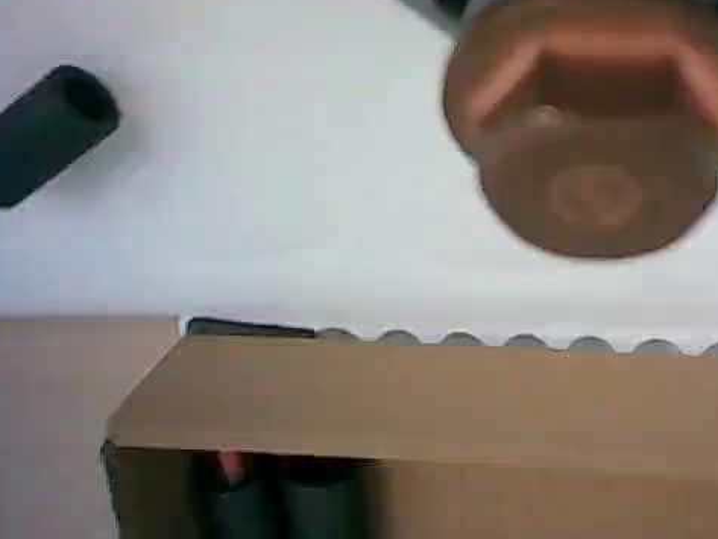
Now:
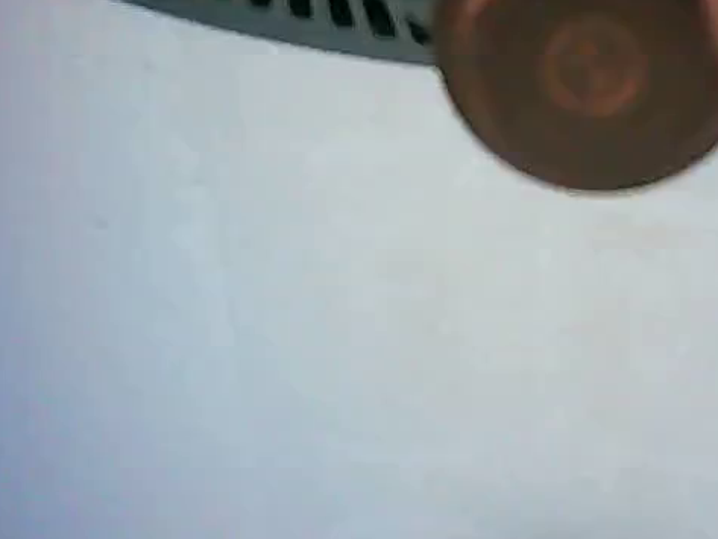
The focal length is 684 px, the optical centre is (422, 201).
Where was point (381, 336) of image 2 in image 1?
out of view
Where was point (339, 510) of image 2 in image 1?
out of view
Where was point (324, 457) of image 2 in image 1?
out of view
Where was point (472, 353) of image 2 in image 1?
out of view
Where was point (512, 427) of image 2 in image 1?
out of view
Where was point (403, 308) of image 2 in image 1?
out of view
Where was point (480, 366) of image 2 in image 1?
out of view
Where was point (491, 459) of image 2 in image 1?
out of view
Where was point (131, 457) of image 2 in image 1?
out of view
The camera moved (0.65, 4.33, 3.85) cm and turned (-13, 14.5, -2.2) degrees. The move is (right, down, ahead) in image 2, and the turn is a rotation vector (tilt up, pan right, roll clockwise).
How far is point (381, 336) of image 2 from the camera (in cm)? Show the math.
Same point in image 1: out of view, so can't triangulate
Depth: about 26.1 cm
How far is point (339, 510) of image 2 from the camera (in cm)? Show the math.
Same point in image 1: out of view, so can't triangulate
Depth: about 23.9 cm
